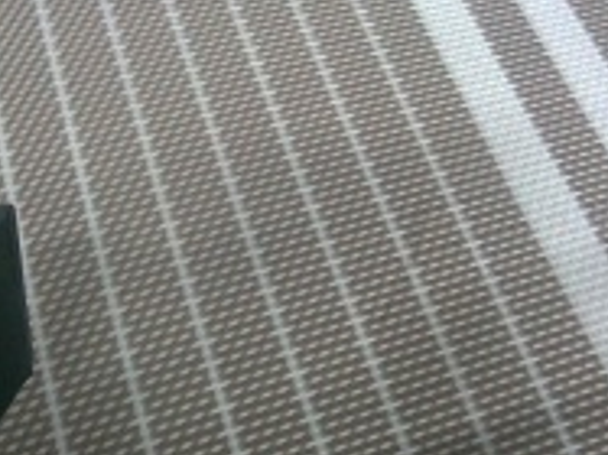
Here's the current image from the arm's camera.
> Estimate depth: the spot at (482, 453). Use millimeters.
I'd say 114 mm.
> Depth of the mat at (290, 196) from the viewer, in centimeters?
It's about 13.1 cm away.
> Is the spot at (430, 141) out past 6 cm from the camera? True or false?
true
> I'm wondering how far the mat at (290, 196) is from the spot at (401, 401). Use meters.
Approximately 0.041 m.
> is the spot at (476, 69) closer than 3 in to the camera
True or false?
false
